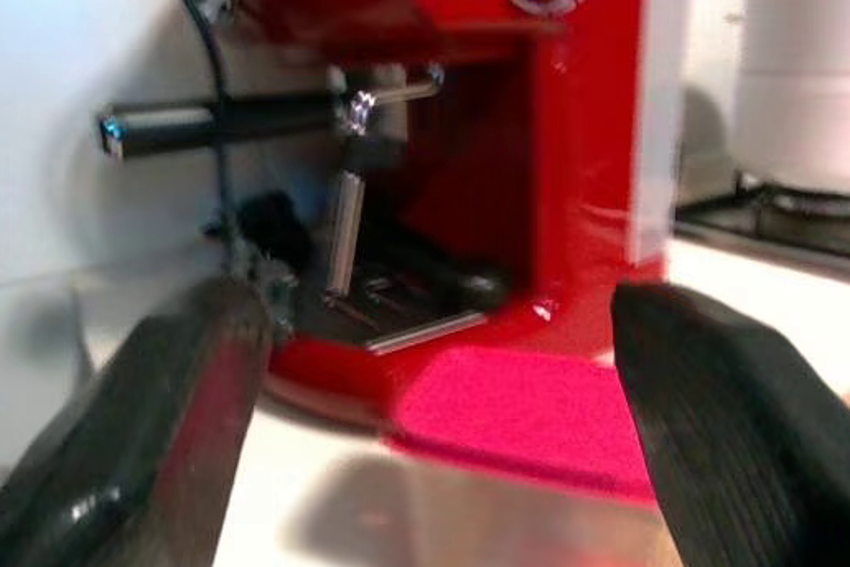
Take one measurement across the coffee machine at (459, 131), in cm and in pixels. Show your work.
Real size ≈ 31.8 cm
Opposite edges: (102, 131), (676, 131)
Size in the image = 676 - 102 = 574 px
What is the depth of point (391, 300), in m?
0.390
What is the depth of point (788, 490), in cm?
6.0
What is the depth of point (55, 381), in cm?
47.9
